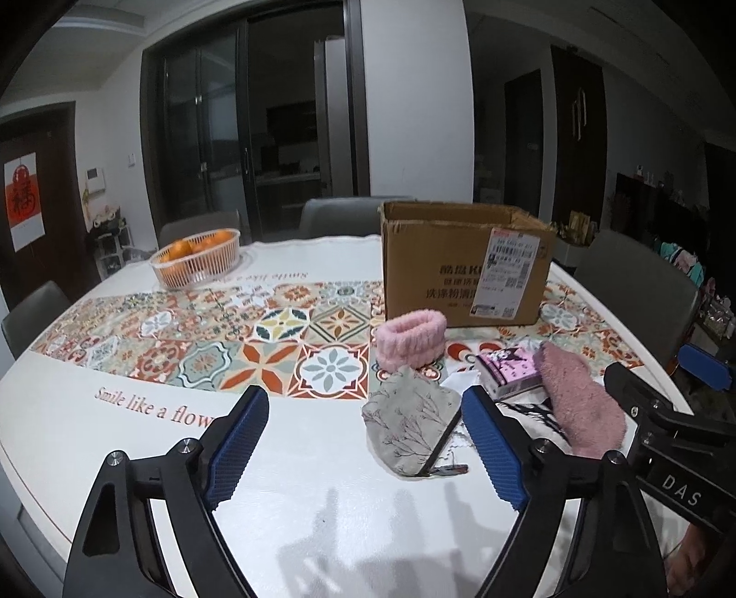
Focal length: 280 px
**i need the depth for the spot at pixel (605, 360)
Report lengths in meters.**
0.289 meters

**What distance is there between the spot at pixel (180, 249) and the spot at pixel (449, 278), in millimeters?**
615 millimeters

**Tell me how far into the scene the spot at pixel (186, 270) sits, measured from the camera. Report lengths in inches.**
20.9 inches

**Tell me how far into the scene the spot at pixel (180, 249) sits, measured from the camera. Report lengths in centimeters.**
57.5 centimeters

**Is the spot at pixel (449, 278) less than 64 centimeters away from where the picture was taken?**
yes

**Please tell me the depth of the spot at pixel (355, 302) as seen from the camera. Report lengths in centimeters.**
45.7 centimeters

